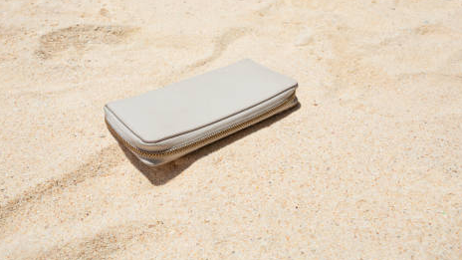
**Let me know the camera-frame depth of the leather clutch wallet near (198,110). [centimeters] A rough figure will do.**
Estimated at 57 cm.

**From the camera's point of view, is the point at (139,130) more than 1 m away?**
No

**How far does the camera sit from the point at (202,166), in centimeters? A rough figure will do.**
Maybe 55 cm.

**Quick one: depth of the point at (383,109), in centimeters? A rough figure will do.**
Estimated at 60 cm.

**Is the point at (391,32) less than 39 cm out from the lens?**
No

